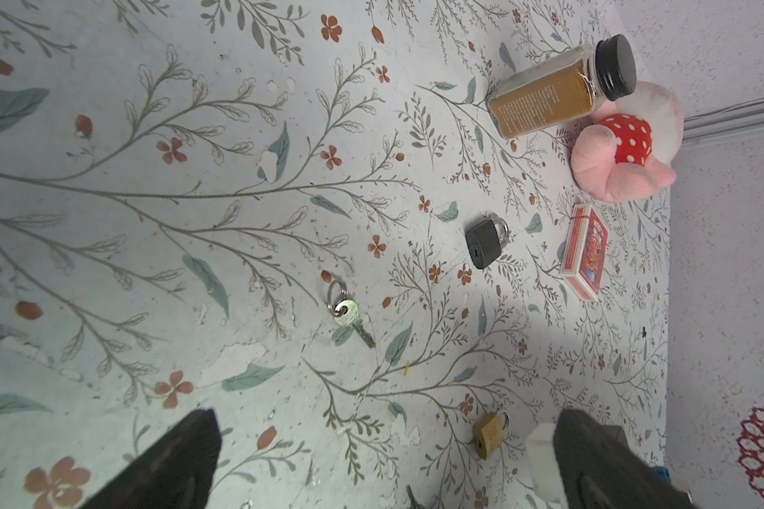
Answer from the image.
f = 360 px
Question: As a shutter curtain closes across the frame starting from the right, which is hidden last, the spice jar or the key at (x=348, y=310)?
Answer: the key

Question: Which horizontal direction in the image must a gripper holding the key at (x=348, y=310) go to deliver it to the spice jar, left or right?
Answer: right

